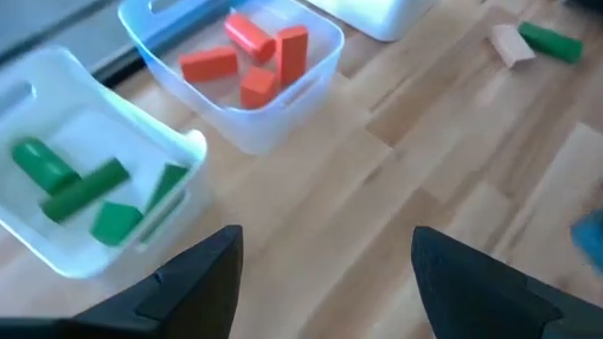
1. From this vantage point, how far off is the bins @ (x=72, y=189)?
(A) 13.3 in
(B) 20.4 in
A
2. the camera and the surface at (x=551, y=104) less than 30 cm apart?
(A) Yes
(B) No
B
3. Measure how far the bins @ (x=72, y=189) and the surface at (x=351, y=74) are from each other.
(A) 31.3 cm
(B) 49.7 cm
A
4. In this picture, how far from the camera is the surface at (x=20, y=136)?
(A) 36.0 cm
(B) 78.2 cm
A
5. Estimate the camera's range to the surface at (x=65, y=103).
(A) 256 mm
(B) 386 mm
B
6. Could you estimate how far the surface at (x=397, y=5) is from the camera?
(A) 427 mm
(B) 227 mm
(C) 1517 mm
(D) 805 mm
A
